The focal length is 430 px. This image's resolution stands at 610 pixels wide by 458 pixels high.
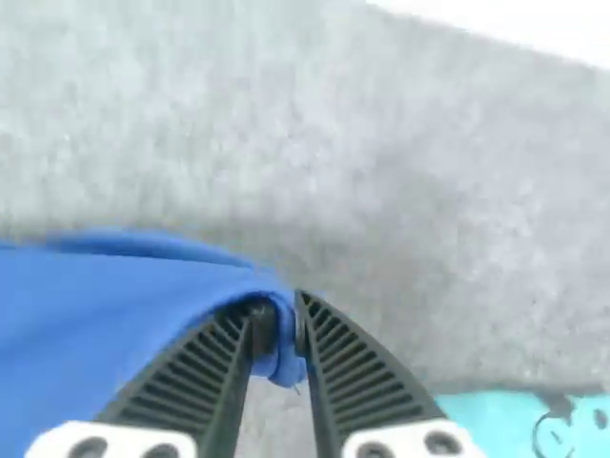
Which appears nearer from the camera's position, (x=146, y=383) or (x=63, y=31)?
(x=146, y=383)

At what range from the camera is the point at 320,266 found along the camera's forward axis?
0.264 m

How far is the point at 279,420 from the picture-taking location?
0.765ft

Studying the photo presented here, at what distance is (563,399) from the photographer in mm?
264

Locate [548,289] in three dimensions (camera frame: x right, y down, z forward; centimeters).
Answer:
(16.0, 4.1, 29.7)

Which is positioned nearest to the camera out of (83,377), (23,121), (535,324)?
(83,377)

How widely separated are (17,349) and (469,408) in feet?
0.707

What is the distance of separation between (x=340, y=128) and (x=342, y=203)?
5.5 cm

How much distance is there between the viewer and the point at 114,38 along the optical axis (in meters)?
0.278

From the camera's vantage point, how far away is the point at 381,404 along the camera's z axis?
88 millimetres

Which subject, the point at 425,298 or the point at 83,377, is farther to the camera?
the point at 425,298

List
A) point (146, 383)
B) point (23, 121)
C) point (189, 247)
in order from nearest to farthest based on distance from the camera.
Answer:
point (146, 383) < point (189, 247) < point (23, 121)

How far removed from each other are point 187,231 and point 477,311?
18.9 centimetres

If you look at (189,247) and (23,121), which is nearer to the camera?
(189,247)

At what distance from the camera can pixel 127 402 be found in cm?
8.2

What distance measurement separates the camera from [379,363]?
3.92 inches

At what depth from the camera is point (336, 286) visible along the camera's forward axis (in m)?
0.263

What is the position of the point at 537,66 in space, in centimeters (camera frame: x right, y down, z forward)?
(18.4, -13.5, 35.7)

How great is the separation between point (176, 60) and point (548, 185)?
28.0 cm

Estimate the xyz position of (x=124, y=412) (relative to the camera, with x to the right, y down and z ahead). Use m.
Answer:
(-0.035, 0.034, 0.080)

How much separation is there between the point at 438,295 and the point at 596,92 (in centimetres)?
24.1

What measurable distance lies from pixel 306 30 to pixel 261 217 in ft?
0.487

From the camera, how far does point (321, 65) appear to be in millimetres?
308
